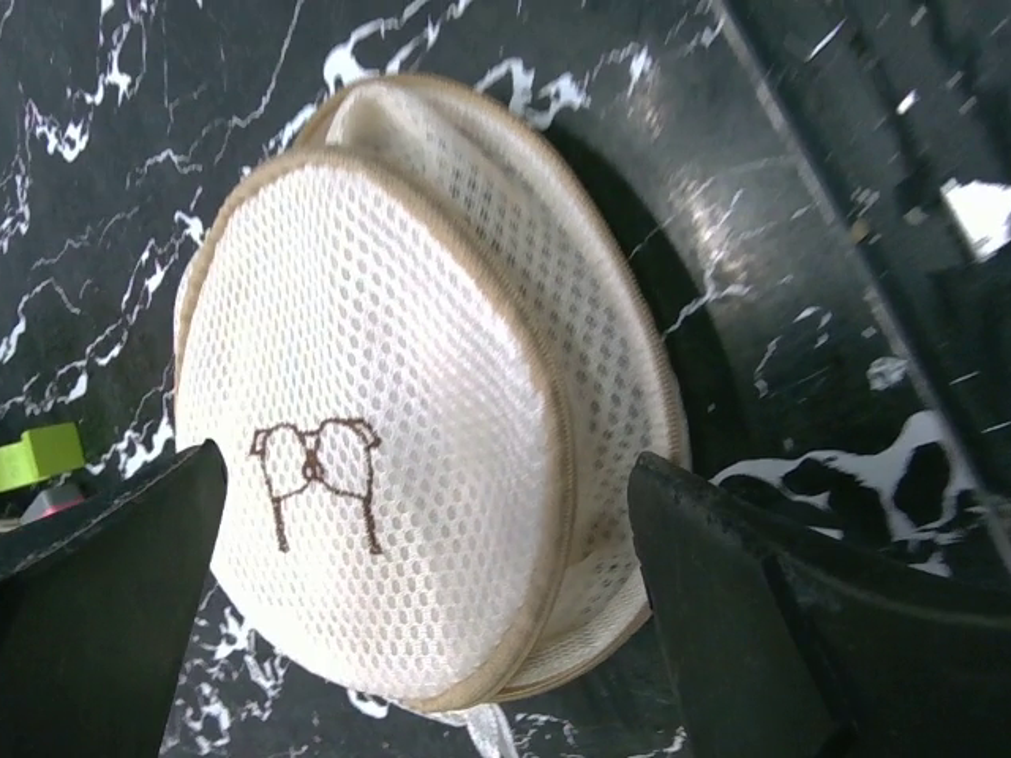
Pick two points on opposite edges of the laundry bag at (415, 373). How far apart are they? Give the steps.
Actual size ≈ 16.6 cm
Opposite edges: (335, 96), (509, 700)
Size in pixels = sqrt((509 - 335)^2 + (700 - 96)^2) = 629 px
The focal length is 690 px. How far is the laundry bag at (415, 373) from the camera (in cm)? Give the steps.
Depth = focal length * actual size / size in pixels = 690 * 16.6 / 629 = 18.2 cm
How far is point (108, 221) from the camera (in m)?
0.320
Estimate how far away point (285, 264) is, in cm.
19.4
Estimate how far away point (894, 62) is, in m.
0.134
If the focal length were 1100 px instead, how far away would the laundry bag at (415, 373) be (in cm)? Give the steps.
Depth = focal length * actual size / size in pixels = 1100 * 16.6 / 629 = 29.0 cm
